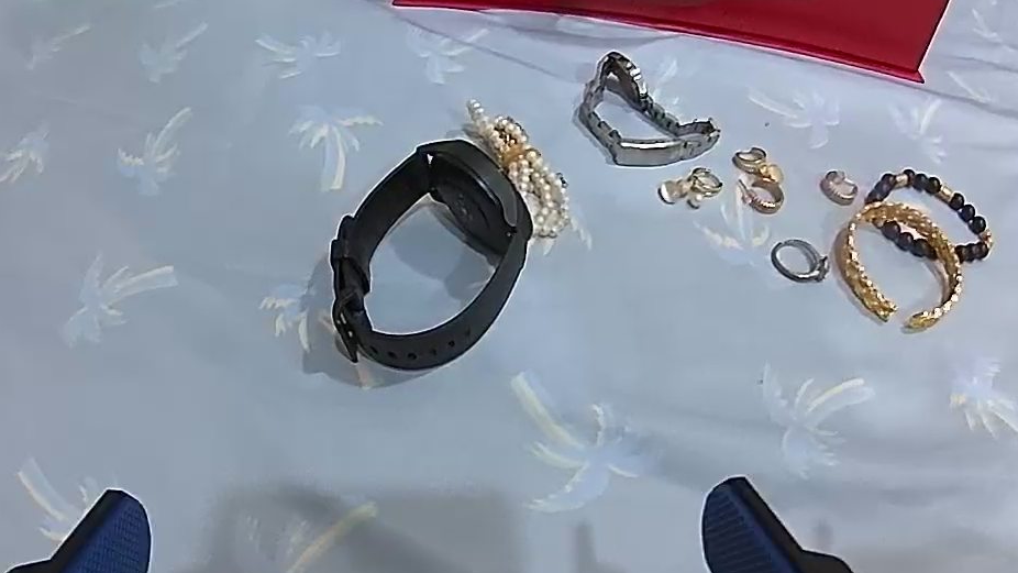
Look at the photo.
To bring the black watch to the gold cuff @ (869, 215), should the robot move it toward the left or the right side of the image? right
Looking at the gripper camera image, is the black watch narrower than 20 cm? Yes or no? yes
